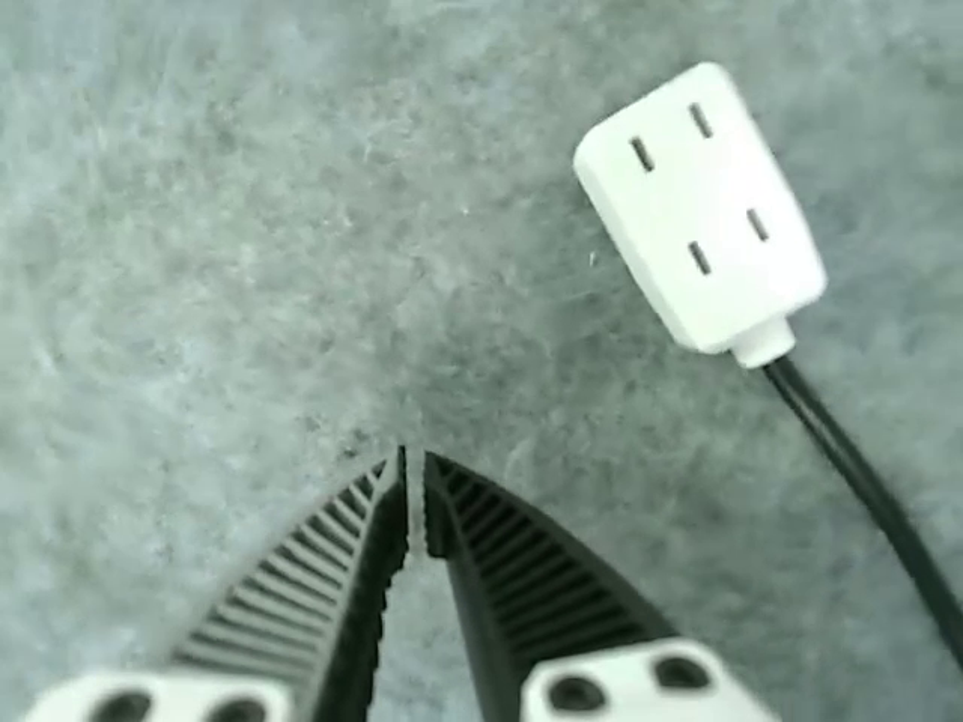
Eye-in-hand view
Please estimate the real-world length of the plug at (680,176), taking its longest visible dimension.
About 51 millimetres
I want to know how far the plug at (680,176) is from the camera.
About 117 millimetres
